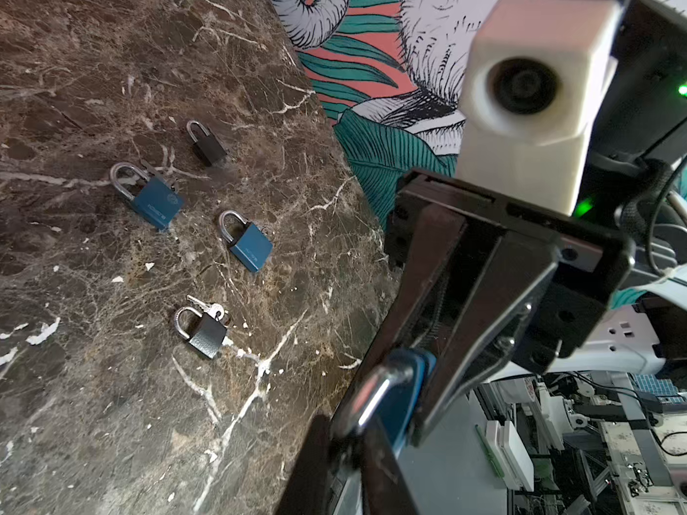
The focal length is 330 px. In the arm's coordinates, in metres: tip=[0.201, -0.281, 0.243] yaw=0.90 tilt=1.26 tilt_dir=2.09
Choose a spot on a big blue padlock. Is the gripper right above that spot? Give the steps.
Big blue padlock: pixel (156, 204)
Spot straight below the gripper: (62, 469)
Gap right in the image ≈ -0.011 m (as if seen from straight overhead; perspective puts the point's pixel right of the landing spot)
Gap up in the image ≈ 0.193 m
Image right, in the arm's axes = (cos(yaw), sin(yaw)) = (cos(0.90), sin(0.90)) = (0.622, 0.783)
Image up, in the arm's axes = (-sin(yaw), cos(yaw)) = (-0.783, 0.622)
Move = gap right * image right + gap up * image up = -0.011 * (0.622, 0.783) + 0.193 * (-0.783, 0.622) = (-0.158, 0.111) m
New position = tip + move = (0.201, -0.281) + (-0.158, 0.111) = (0.043, -0.170) m
Distance to move = sqrt((-0.158)^2 + 0.111^2) = 0.193 m
Lined up (within 0.02 m)? 0.193 >= 0.02, so no
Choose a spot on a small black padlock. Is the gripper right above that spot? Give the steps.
Small black padlock: pixel (208, 148)
Spot straight below the gripper: (62, 469)
Gap right in the image ≈ 0.018 m
Gap up in the image ≈ 0.293 m
Image right, in the arm's axes = (cos(yaw), sin(yaw)) = (cos(0.90), sin(0.90)) = (0.622, 0.783)
Image up, in the arm's axes = (-sin(yaw), cos(yaw)) = (-0.783, 0.622)
Move = gap right * image right + gap up * image up = 0.018 * (0.622, 0.783) + 0.293 * (-0.783, 0.622) = (-0.218, 0.196) m
New position = tip + move = (0.201, -0.281) + (-0.218, 0.196) = (-0.017, -0.085) m
Distance to move = sqrt((-0.218)^2 + 0.196^2) = 0.293 m
Lined up (within 0.02 m)? 0.293 >= 0.02, so no
